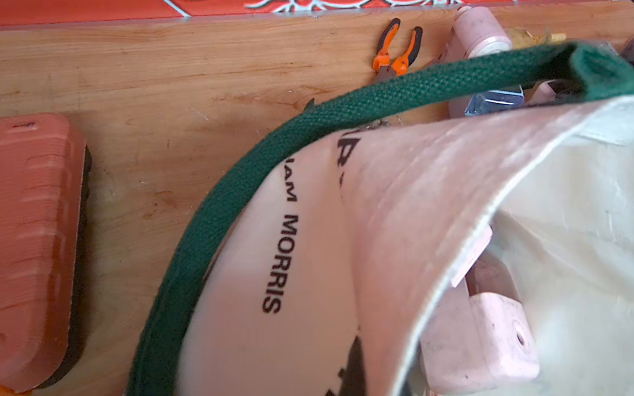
The surface at column 347, row 39 appears at a camera distance of 472 millimetres.
In camera coordinates, the surface at column 607, row 240 has a depth of 190 millimetres.
The surface at column 606, row 182 is at a depth of 172 millimetres.
The distance of the surface at column 450, row 11 from the surface at column 347, row 39 is about 194 millimetres.
